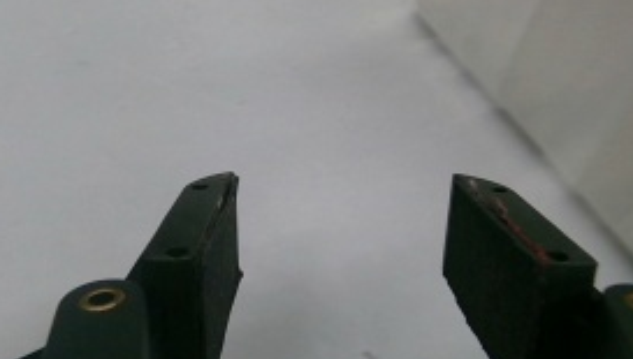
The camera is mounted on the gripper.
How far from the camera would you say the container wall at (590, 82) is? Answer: 17.1 cm.
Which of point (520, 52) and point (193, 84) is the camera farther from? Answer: Point (193, 84).
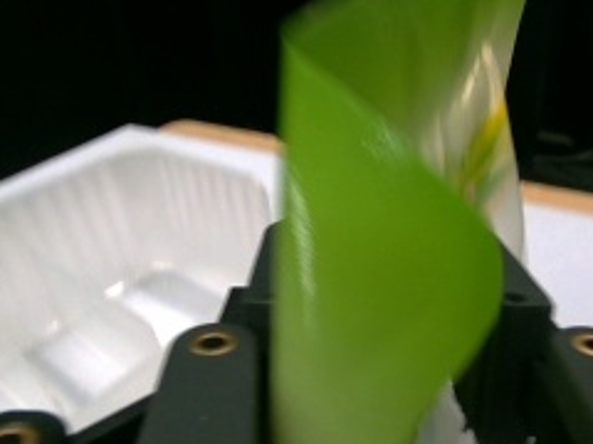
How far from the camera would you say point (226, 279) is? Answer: 35.7 cm.
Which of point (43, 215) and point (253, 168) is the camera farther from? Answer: Point (253, 168).
